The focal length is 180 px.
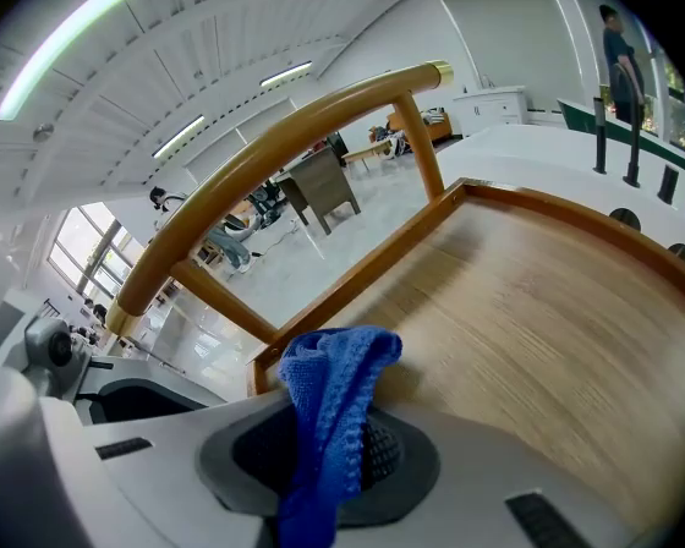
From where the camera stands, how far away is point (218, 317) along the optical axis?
196.0 centimetres

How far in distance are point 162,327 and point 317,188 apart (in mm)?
2810

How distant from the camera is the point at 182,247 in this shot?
4.03 inches

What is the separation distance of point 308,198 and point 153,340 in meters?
2.830

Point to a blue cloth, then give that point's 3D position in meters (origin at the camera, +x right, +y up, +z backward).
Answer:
[329, 384], at (-0.005, -0.048, -0.072)

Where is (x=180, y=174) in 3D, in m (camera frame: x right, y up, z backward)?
(-3.883, 2.637, -3.406)

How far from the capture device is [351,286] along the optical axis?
6.32 inches

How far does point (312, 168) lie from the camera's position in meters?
1.587

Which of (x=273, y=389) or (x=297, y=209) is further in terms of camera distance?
(x=297, y=209)

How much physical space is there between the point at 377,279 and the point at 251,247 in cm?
349.4

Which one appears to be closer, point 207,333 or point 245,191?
point 245,191

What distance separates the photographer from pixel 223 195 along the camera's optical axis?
10.4cm

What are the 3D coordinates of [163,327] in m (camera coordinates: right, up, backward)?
(-2.600, -0.699, -1.916)

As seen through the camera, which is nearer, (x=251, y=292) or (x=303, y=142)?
(x=303, y=142)

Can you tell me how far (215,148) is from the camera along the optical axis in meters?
3.677

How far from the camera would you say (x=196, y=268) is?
0.114 metres

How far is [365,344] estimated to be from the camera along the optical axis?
0.081 m

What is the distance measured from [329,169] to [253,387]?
6.181ft
